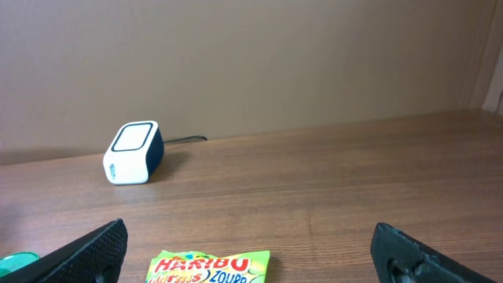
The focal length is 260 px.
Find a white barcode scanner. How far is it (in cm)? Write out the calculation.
Position in the image: (135, 152)
Edges: (105, 154), (163, 151)
Apparent span = sqrt((163 - 105)^2 + (154 - 151)^2) = 58 px
Real span ≈ 11.4 cm
Depth = focal length * real span / apparent span = 260 * 11.4 / 58 = 51.1 cm
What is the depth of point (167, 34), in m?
0.542
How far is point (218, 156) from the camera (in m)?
0.556
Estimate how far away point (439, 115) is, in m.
0.604
